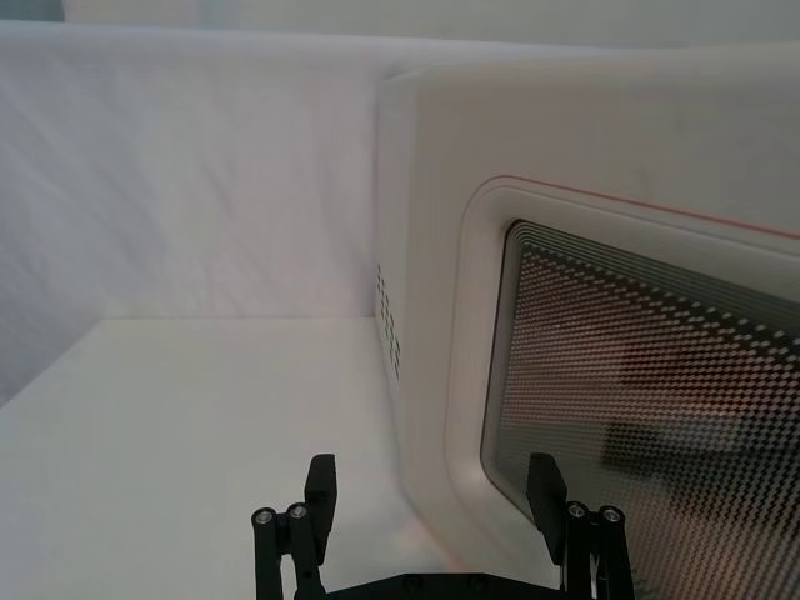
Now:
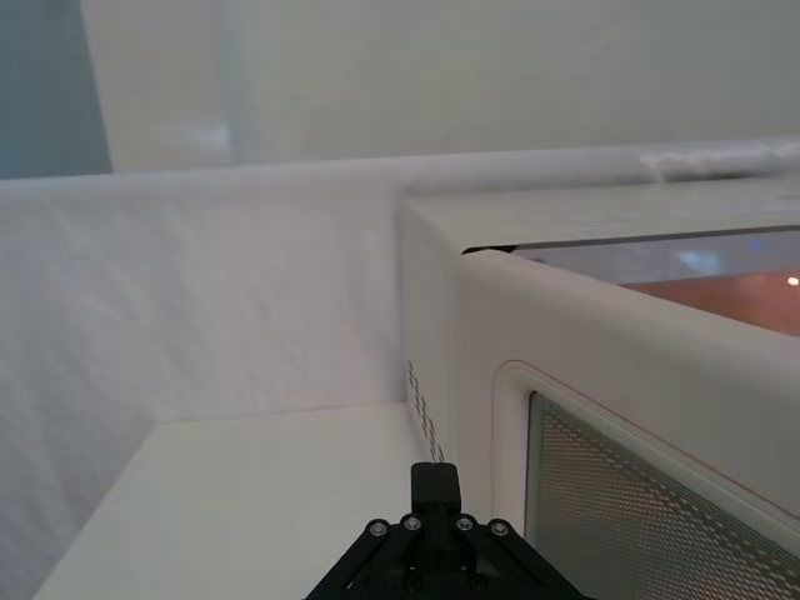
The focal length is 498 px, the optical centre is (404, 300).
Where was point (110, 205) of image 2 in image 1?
[51, 58]
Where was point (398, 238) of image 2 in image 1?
[377, 131]
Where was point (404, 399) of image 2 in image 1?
[372, 313]
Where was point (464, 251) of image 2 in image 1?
[435, 70]
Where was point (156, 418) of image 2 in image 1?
[103, 312]
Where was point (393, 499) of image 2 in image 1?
[346, 405]
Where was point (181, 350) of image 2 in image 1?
[132, 239]
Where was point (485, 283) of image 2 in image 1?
[455, 92]
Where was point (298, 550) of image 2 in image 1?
[234, 445]
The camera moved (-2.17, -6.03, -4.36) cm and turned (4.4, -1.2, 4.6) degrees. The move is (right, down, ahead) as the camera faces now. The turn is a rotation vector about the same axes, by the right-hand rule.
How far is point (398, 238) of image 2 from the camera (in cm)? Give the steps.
In image 1: (377, 131)
Lens distortion: small
Without the rotation = (377, 131) rotated by (-4.4, 1.2, -4.6) degrees = (376, 175)
Parallax in y = 175 - 238 = -63 px
Pixels from centre = 175 - 300 = -125 px
Depth = (focal length * move down - pixels from centre * move ahead) / parallax = (498 * (-6.03) - (-125) * (-4.36)) / (-63) = (-3002.94 - 545) / (-63) = -3547.94 / (-63) = 56.3 cm
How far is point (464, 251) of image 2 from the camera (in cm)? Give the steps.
In image 1: (435, 70)
Lens distortion: small
Without the rotation = (435, 70) rotated by (-4.4, 1.2, -4.6) degrees = (428, 113)
Parallax in y = 113 - 251 = -138 px
Pixels from centre = 113 - 300 = -187 px
Depth = (focal length * move down - pixels from centre * move ahead) / parallax = (498 * (-6.03) - (-187) * (-4.36)) / (-138) = (-3002.94 - 815.32) / (-138) = -3818.26 / (-138) = 27.7 cm
